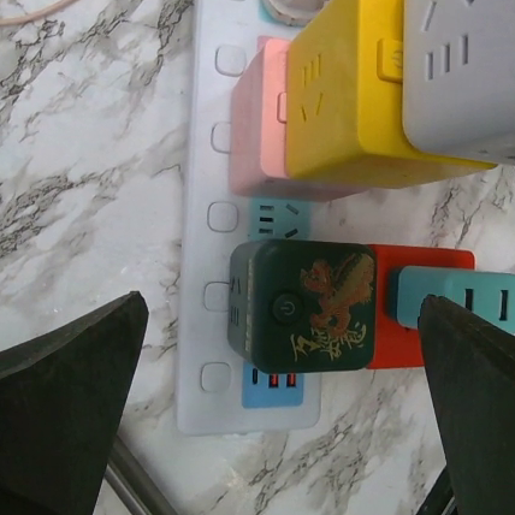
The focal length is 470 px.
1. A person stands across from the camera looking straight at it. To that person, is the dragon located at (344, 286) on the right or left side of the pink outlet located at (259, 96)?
Left.
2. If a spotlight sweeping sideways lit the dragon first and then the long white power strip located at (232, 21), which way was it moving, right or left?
Left.
